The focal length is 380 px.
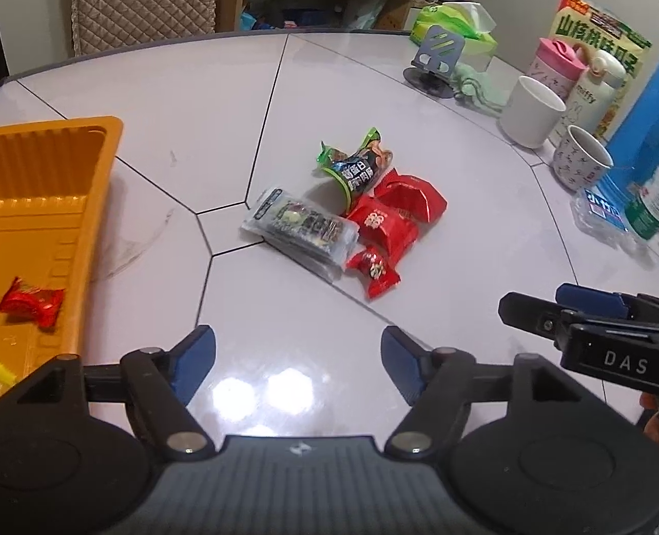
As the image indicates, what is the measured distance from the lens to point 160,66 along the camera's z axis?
423mm

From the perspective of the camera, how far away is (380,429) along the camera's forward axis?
9.69 inches

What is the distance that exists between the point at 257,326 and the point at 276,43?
0.46 meters

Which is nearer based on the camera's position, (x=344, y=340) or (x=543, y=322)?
(x=543, y=322)

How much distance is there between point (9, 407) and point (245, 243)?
252mm

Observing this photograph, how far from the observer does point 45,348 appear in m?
0.21

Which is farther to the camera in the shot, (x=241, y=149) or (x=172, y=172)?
(x=241, y=149)

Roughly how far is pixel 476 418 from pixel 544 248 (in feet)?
0.75

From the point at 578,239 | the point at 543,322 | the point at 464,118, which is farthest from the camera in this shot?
the point at 464,118

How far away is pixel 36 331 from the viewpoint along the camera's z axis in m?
0.21

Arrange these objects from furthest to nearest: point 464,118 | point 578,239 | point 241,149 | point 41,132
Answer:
point 464,118 > point 578,239 > point 241,149 > point 41,132

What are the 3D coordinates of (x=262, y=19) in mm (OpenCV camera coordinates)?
(-214, -829, 1072)

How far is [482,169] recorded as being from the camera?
0.44 metres

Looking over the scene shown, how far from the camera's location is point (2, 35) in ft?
2.44

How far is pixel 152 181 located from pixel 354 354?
231 millimetres

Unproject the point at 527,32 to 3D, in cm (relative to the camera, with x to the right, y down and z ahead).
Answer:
(70.5, -78.4, 100.0)

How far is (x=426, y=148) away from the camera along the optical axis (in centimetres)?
43.5

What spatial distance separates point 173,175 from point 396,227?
206 millimetres

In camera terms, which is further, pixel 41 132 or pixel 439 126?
pixel 439 126

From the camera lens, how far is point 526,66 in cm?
106.3

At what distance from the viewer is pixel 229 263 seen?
289 millimetres

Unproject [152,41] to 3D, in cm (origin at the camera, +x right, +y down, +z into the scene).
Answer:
(-26.2, -33.8, 45.6)

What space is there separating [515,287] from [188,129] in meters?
0.37
